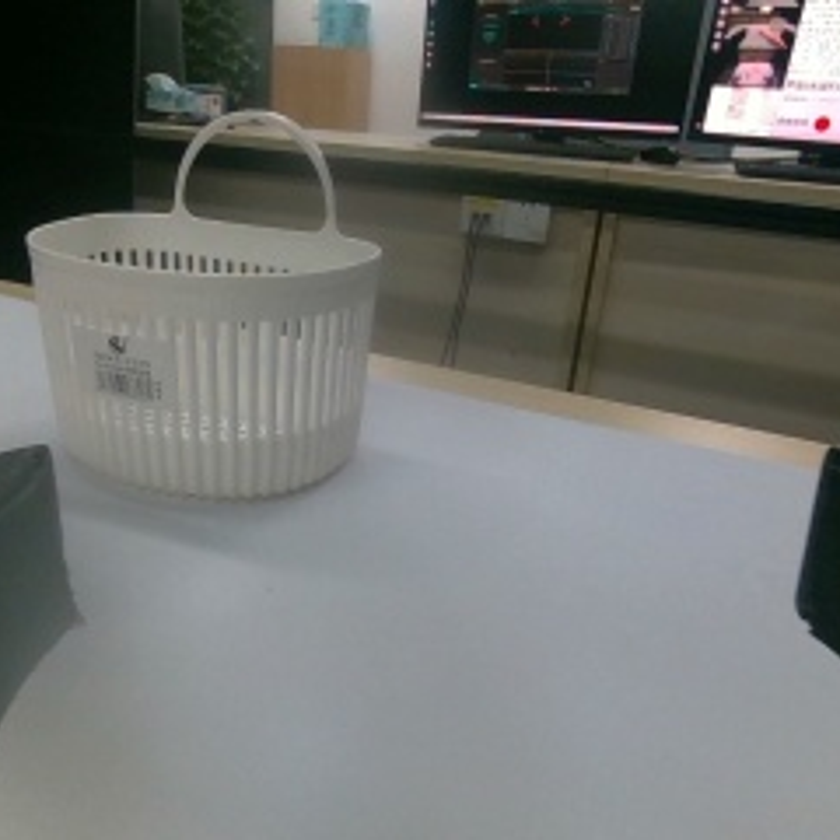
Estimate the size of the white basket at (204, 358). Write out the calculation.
True span ≈ 14.6 cm
Opposite edges: (42, 339), (377, 283)
Span in the image = sqrt((377 - 42)^2 + (339 - 283)^2) = 340 px
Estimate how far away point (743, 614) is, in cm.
27.3
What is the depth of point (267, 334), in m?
0.299
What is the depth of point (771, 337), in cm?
139.1
